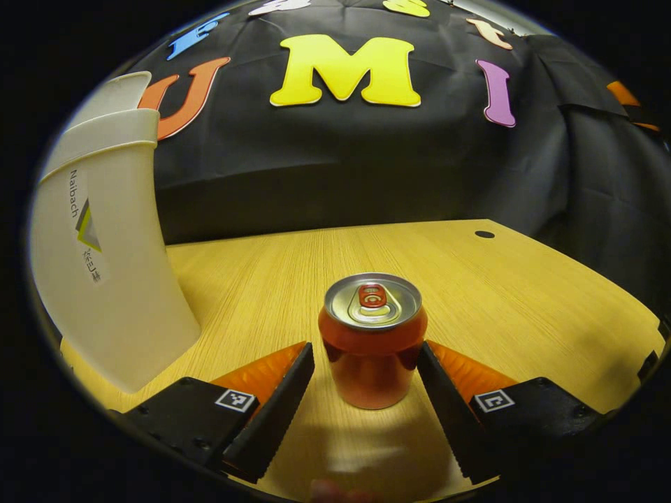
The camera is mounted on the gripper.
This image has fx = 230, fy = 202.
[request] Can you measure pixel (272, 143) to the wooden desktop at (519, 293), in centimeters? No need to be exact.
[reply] Roughly 56 cm.
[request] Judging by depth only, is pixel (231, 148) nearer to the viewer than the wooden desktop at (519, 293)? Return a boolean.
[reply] false
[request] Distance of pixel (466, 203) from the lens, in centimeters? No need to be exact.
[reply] Pixel (466, 203) sits about 54 cm away.
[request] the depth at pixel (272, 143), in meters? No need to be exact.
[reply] Roughly 0.42 m from the viewpoint.
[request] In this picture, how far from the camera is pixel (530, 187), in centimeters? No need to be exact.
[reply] 52 cm, roughly.
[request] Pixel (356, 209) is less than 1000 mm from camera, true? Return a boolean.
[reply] true
